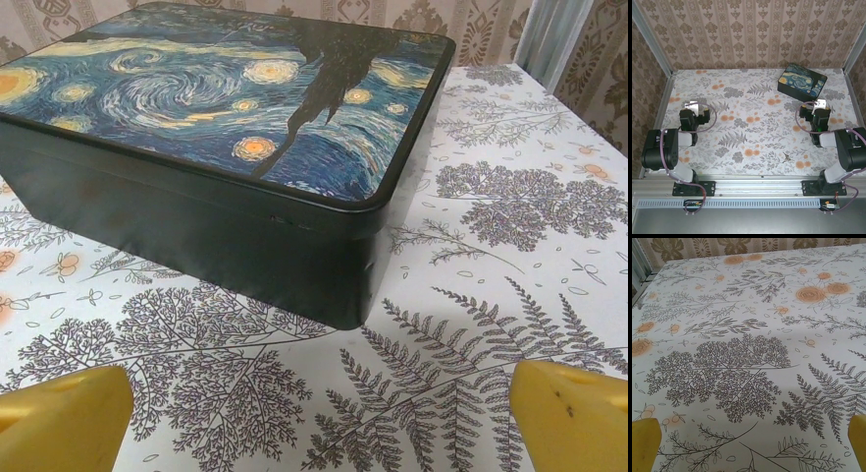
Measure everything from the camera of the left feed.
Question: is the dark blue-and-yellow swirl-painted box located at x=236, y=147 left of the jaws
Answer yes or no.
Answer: yes

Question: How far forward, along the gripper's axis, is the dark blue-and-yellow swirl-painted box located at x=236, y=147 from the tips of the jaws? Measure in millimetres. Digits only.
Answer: 90

